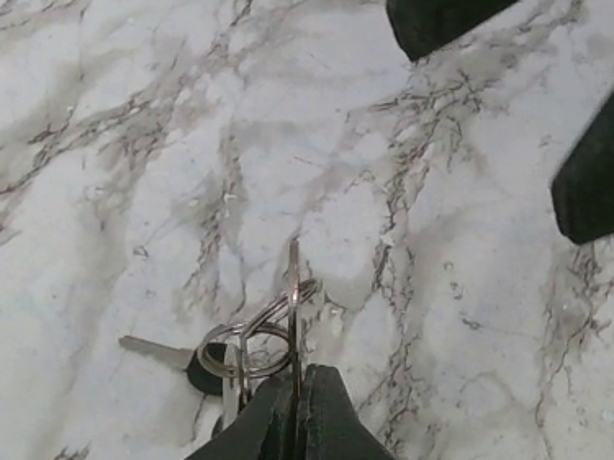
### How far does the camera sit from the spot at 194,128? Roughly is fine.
approx. 38 cm

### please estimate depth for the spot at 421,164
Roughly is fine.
approx. 39 cm

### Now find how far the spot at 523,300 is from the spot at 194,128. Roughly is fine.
approx. 21 cm

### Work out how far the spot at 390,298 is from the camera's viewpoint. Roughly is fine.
approx. 34 cm

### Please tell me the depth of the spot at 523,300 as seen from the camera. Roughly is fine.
approx. 35 cm

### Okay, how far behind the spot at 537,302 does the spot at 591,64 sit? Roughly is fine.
approx. 11 cm

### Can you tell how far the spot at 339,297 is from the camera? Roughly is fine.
approx. 34 cm

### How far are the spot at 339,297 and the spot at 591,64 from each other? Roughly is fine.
approx. 27 cm

